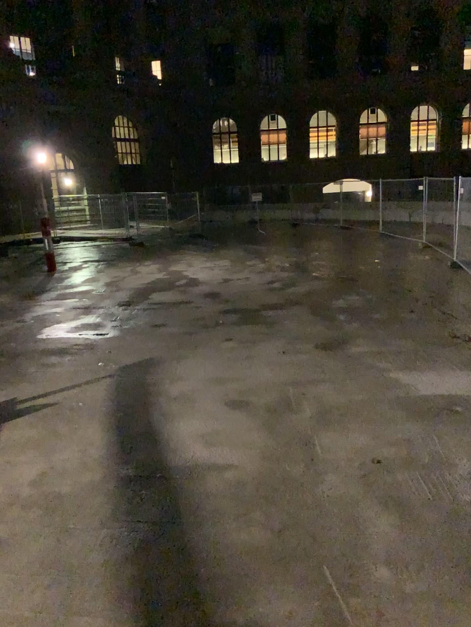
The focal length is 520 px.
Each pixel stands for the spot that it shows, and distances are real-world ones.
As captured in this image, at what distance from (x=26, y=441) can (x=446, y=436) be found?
3411 millimetres

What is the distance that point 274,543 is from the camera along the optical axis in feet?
10.0

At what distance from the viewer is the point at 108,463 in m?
3.96

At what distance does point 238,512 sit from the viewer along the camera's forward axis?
3332mm

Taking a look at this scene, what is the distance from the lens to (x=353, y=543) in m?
3.02

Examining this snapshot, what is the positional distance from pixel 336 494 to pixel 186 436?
54.2 inches

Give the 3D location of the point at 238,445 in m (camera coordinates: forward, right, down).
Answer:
(4.11, 0.03, 1.10)

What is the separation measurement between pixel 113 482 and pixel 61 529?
517 millimetres

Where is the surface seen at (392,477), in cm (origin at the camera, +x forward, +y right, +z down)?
(360, 109, 118)

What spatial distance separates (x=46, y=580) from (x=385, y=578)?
184 cm

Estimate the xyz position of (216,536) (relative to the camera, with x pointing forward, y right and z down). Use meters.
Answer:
(3.13, -0.11, 1.38)

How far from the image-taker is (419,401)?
4672mm

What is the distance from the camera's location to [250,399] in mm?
4953

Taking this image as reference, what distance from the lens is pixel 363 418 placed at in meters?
4.43

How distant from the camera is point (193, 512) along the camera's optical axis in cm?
336

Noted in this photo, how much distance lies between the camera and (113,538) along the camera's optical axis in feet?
10.4
